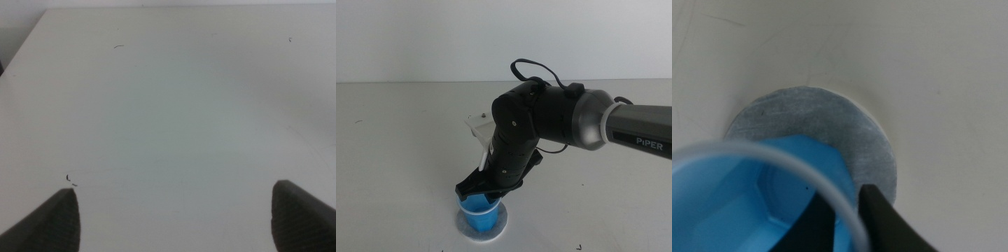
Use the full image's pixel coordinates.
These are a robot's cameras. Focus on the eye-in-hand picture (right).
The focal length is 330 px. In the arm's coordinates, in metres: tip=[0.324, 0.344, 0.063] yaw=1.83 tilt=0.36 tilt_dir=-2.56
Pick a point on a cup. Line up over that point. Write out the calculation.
Cup: pixel (721, 201)
Spot straight below the gripper: (846, 201)
Offset right in the picture ≈ -0.059 m
Offset up in the picture ≈ -0.005 m
Picture right, in the arm's axes = (cos(yaw), sin(yaw)) = (cos(1.83), sin(1.83)) = (-0.256, 0.967)
Picture up, in the arm's axes = (-sin(yaw), cos(yaw)) = (-0.967, -0.256)
Move = offset right · picture right + offset up · picture up = -0.059 · (-0.256, 0.967) + (-0.005) · (-0.967, -0.256) = (0.020, -0.056) m
New position = tip + move = (0.324, 0.344) + (0.020, -0.056) = (0.344, 0.288) m
Length of the move = √(0.020² + (-0.056)²) = 0.059 m
Lined up before moving (within 0.02 m)? 0.059 ≥ 0.02, so no
